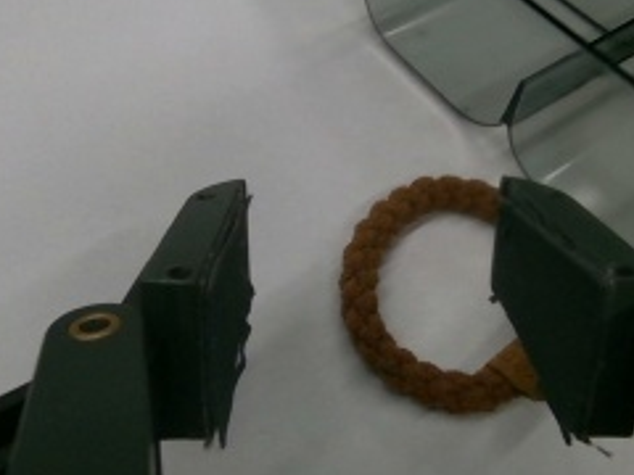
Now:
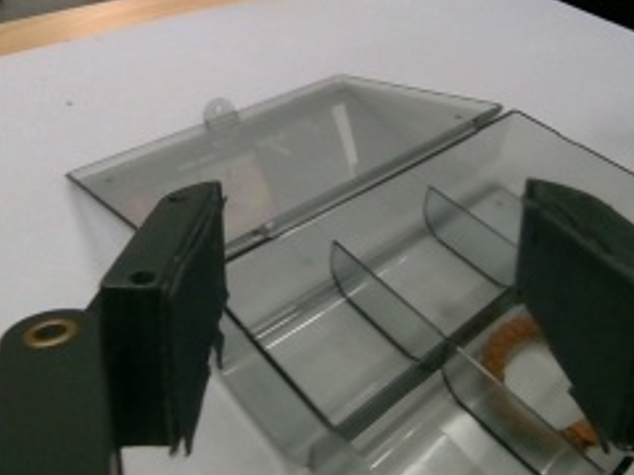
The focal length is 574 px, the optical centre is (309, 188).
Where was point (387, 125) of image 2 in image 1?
out of view
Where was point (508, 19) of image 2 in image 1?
out of view
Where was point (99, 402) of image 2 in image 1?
on the gripper
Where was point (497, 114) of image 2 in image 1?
out of view
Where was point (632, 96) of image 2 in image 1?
out of view
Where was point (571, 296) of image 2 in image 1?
on the gripper
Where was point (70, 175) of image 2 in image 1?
out of view
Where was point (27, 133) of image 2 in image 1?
out of view
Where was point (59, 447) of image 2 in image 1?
on the gripper
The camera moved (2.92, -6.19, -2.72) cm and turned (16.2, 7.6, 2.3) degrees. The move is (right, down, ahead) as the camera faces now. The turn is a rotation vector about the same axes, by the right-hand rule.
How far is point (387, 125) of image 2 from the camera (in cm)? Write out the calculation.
In image 1: out of view, so can't triangulate
Depth ≈ 33.8 cm
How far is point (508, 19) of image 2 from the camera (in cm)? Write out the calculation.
In image 1: out of view, so can't triangulate
Depth ≈ 48.2 cm
